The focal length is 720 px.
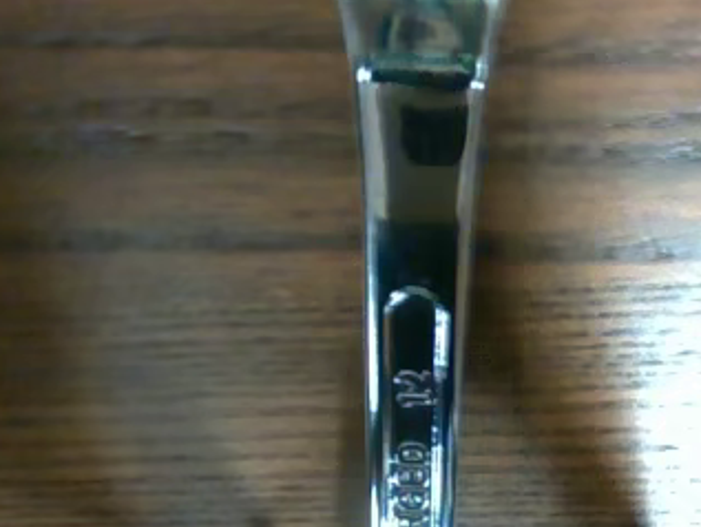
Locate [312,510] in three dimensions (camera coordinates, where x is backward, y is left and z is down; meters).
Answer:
(-0.093, 0.005, 0.032)

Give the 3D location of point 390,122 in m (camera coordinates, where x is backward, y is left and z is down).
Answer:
(-0.070, -0.004, -0.013)

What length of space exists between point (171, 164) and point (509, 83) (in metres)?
0.035

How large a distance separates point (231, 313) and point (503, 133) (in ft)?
0.119

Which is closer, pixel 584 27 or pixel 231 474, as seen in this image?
pixel 584 27

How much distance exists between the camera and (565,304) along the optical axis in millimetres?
78

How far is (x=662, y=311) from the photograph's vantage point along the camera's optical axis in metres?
0.076

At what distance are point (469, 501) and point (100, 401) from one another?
0.155 ft

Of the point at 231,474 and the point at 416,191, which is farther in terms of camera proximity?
the point at 231,474

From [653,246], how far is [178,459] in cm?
6.3

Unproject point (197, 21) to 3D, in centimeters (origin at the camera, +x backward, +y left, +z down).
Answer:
(-7.2, 1.4, -2.3)

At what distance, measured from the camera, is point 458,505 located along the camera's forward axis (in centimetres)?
9.0

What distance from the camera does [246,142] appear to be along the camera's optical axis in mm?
76

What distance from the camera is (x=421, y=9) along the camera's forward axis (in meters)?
0.065

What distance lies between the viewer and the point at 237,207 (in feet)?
0.257

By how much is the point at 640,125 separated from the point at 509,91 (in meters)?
0.014

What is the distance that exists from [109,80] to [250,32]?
0.050ft

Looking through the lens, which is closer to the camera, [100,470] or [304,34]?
[304,34]

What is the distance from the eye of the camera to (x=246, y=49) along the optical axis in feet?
0.237

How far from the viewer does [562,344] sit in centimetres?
8.0

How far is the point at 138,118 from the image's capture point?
7.6cm
